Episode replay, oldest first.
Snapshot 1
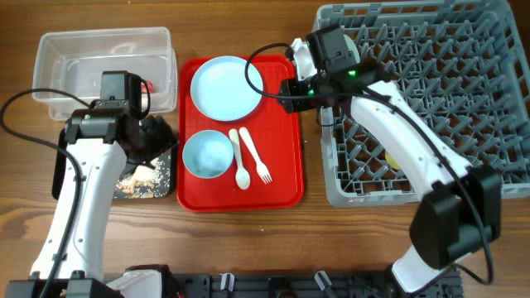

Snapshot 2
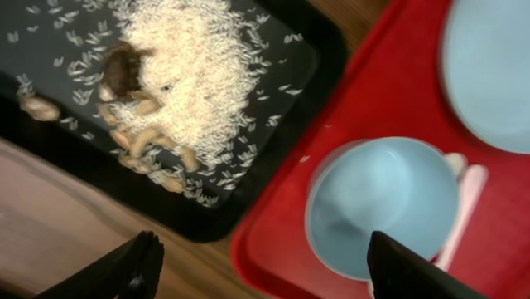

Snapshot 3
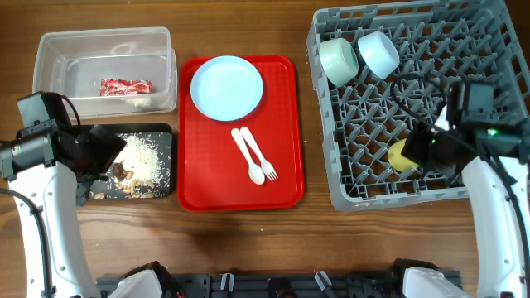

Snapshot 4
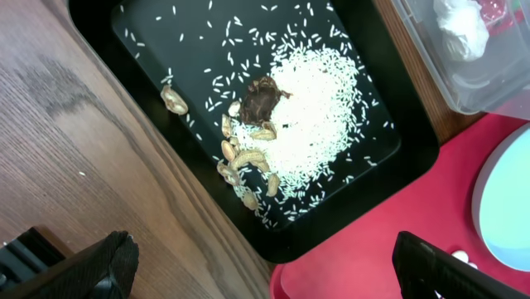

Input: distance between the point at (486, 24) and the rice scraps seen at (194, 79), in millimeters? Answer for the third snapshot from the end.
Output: approximately 238 mm
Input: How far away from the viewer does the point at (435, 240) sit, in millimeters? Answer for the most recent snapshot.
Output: approximately 303 mm
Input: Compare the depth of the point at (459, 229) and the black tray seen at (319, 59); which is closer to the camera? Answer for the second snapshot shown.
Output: the black tray seen at (319, 59)
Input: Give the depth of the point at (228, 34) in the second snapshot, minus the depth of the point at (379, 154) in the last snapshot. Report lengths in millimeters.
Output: -65 mm
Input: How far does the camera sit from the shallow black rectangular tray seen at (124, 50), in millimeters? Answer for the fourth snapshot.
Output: approximately 219 mm
